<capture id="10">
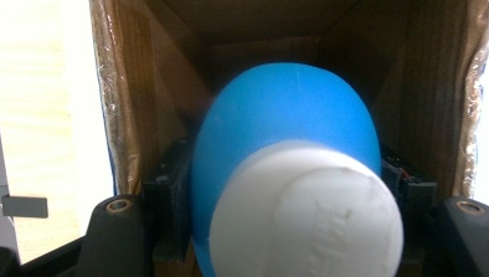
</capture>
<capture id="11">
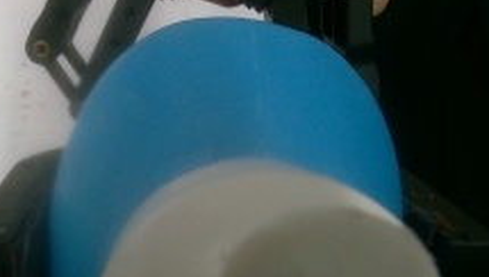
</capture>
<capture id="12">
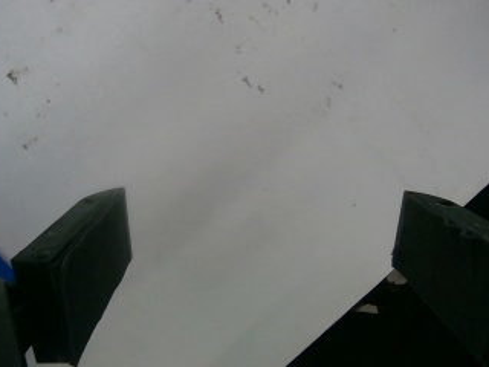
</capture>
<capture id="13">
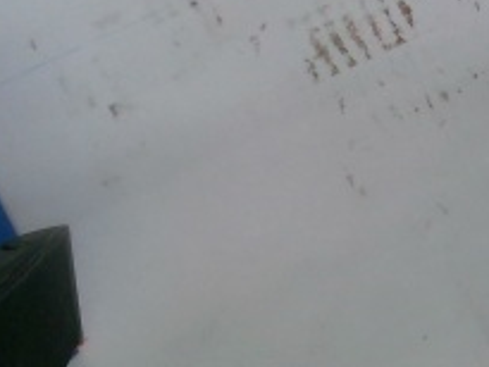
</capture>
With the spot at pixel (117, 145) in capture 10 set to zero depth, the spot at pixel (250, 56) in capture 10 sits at 0.153 m.
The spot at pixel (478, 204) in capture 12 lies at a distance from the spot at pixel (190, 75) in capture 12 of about 0.231 m.
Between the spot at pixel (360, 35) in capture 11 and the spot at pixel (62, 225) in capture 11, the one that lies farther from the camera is the spot at pixel (360, 35) in capture 11.
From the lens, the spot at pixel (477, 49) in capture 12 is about 0.231 m away.
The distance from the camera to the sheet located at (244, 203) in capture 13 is 0.303 m.
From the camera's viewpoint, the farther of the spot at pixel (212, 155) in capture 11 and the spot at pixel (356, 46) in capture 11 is the spot at pixel (356, 46) in capture 11.
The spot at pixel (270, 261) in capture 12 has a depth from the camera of 0.220 m.
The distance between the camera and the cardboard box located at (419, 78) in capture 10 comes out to 0.087 m.
